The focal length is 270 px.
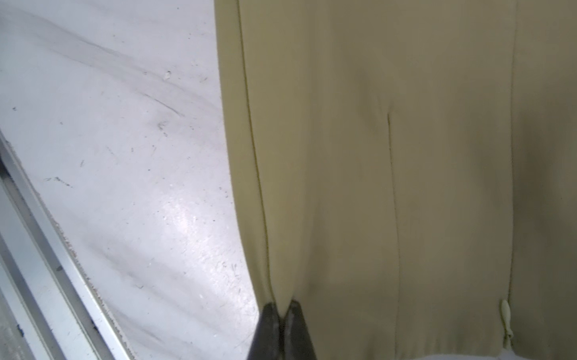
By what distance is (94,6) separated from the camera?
22.2 cm

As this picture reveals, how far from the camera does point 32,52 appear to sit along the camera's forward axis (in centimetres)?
22.5

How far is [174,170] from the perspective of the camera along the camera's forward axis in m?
0.197

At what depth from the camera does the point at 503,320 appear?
157mm

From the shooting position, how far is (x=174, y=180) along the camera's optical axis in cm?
19.7

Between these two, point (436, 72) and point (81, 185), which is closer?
point (436, 72)

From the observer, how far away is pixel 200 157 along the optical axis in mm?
196

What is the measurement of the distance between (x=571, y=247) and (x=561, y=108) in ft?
0.220

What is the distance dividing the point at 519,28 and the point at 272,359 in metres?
0.191

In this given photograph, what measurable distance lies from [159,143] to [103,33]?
11.1 cm

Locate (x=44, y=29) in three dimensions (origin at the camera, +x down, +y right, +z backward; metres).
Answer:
(-0.128, -0.220, -0.226)

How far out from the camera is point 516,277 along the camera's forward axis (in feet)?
0.502

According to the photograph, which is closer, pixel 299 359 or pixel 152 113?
pixel 299 359

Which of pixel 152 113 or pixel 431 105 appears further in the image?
pixel 152 113

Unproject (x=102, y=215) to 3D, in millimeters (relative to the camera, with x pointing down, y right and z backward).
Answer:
(25, -142, -201)

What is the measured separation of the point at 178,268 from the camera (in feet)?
0.621

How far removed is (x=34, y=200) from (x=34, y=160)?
0.101 ft

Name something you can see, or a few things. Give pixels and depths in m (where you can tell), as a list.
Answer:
- fabric (426,113)
- aluminium rail (33,250): 0.205 m
